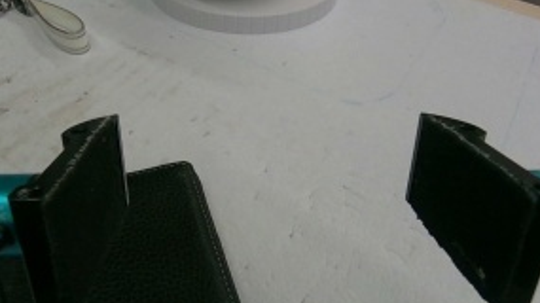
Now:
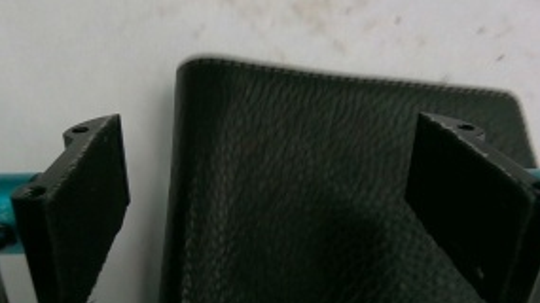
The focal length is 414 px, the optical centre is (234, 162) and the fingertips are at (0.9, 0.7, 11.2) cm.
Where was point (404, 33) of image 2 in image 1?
[134, 139]
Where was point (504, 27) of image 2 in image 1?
[212, 111]
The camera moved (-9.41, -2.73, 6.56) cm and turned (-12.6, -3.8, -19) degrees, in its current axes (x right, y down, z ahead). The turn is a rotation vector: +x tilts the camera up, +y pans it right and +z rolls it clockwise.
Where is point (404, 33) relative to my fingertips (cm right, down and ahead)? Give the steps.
In image 1: (134, 139)
Lens distortion: small
Corrected for the turn = (134, 139) rotated by (12.6, 3.8, 19) degrees = (187, 19)
Parallax in x = 187 - 404 = -217 px
Pixels from centre = 187 - 234 = -47 px
Depth = (focal length * move right - pixels from centre * move ahead) / parallax = (414 * (-9.41) - (-47) * 6.56) / (-217) = (-3895.74 - (-308.32)) / (-217) = -3587.42 / (-217) = 16.5 cm
Right of the camera = (x - centre x) * depth / focal length = (404 - 234) * 16.5 / 414 = 6.8 cm
Down from the camera = (y - centre y) * depth / focal length = (33 - 162) * 16.5 / 414 = -5.1 cm
From the fingertips = (right, down, depth) - fingertips = (6.8, -5.1, 16.5) - (0.9, 0.7, 11.2) = (5.9, -5.8, 5.3) cm
Would closing now pinch that exact spot? no
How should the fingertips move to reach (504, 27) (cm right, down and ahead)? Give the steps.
In image 1: (212, 111)
Lens distortion: small
Corrected for the turn = (212, 111) rotated by (12.6, 3.8, 19) degrees = (273, 16)
Parallax in x = 273 - 504 = -231 px
Pixels from centre = 273 - 234 = 39 px
Depth = (focal length * move right - pixels from centre * move ahead) / parallax = (414 * (-9.41) - 39 * 6.56) / (-231) = (-3895.74 - 255.84) / (-231) = -4151.58 / (-231) = 18.0 cm
Right of the camera ≈ 11.9 cm
Down from the camera ≈ -5.9 cm
From the fingertips = (right, down, depth) - fingertips = (11.9, -5.9, 18.0) - (0.9, 0.7, 11.2) = (11.0, -6.6, 6.8) cm
Would closing now pinch that exact spot? no
